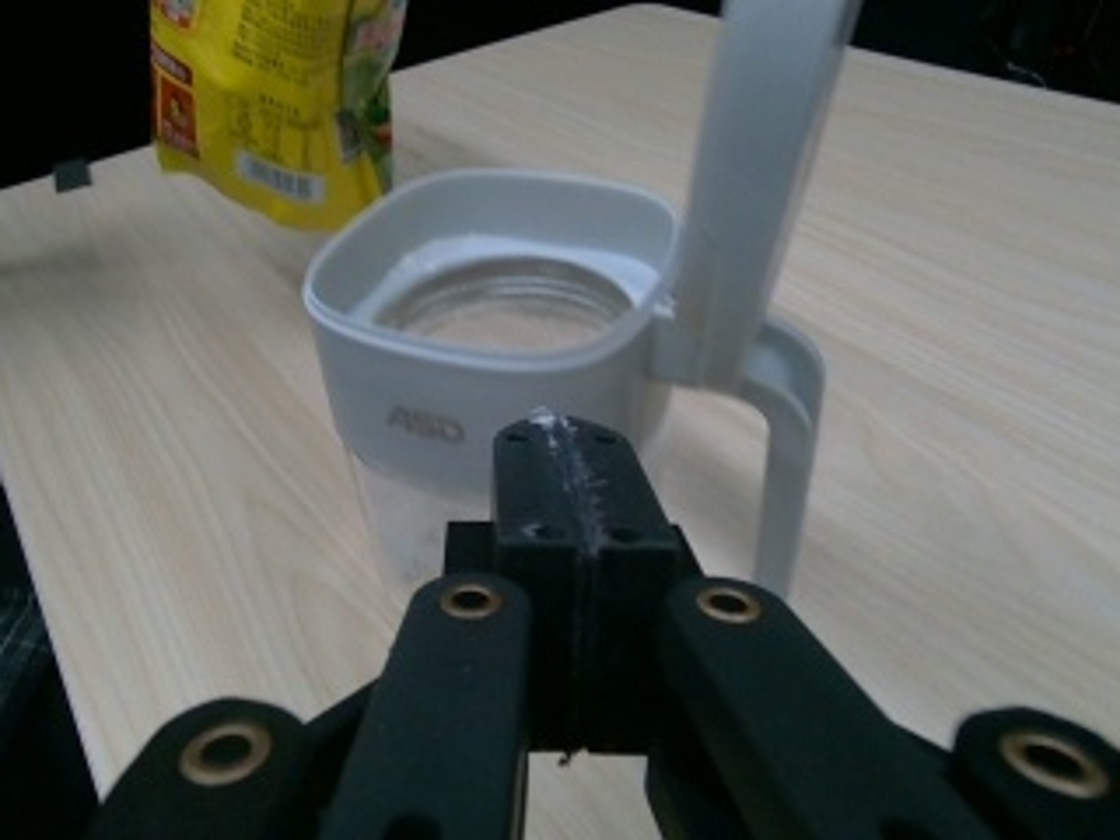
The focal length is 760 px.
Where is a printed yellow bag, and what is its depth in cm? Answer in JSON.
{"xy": [271, 68], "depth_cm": 28.0}
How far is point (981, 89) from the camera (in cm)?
47.6
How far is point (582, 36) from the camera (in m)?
0.622
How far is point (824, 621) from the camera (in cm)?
20.6
